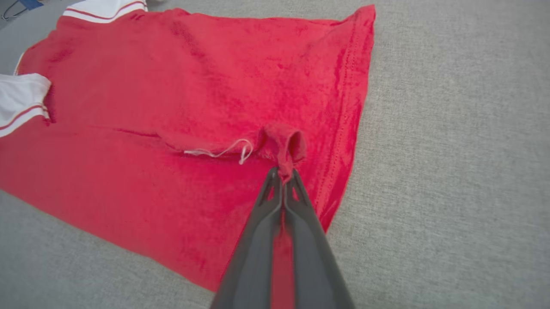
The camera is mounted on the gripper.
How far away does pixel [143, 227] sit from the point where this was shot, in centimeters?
~14.6 cm
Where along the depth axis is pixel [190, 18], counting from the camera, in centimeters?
~22.1 cm
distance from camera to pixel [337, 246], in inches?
~5.0 in
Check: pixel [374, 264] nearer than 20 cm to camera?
yes
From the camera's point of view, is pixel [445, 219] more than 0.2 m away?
no
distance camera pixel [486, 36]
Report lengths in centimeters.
~17.4 cm
